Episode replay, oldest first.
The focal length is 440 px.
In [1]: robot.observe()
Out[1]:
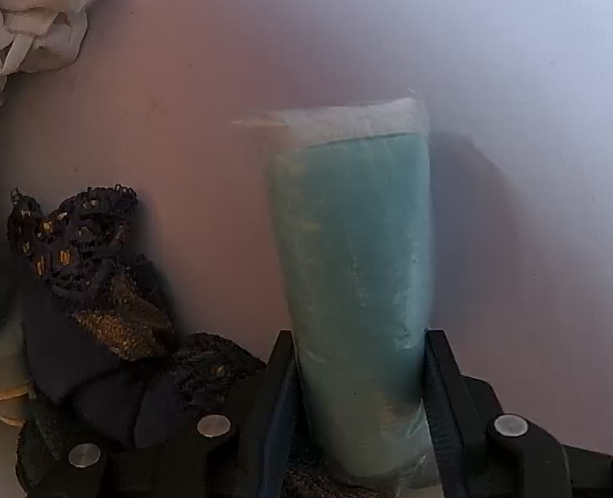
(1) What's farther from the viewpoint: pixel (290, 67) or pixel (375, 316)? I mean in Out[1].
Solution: pixel (290, 67)
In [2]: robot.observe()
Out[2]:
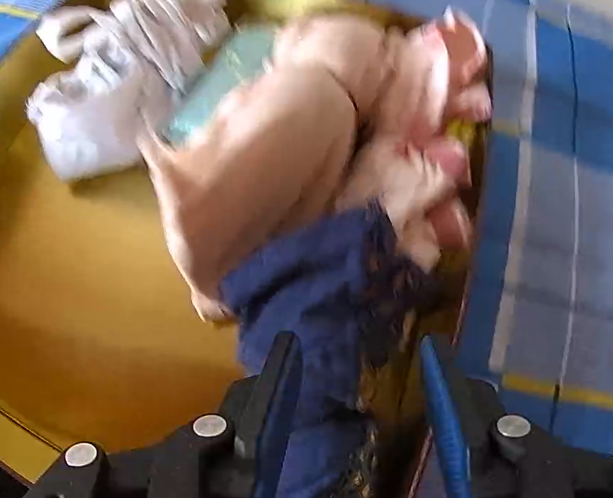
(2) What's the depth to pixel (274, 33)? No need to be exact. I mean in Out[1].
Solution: roughly 5in
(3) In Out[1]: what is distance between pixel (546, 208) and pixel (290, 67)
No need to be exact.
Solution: roughly 4in
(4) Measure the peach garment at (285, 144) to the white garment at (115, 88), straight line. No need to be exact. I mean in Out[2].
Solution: roughly 5in
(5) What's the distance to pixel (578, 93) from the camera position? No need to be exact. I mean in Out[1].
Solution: roughly 5in
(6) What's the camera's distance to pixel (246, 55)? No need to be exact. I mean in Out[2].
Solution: roughly 10in
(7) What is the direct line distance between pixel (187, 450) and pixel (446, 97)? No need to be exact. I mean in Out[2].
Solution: roughly 8in
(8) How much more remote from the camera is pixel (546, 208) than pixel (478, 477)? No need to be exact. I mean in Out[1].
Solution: roughly 2in
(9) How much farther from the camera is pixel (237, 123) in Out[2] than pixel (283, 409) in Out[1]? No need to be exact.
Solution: 3in
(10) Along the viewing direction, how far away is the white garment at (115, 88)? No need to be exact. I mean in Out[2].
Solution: roughly 9in
